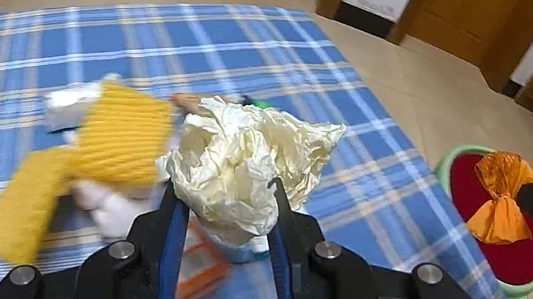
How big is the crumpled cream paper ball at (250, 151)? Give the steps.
True size: about 4.7 cm
Endpoints: (210, 230), (273, 108)
Size in the image = sqrt((273 - 210)^2 + (230 - 108)^2) = 137 px
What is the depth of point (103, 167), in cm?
18.6
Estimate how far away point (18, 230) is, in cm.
14.6
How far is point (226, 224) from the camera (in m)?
0.10
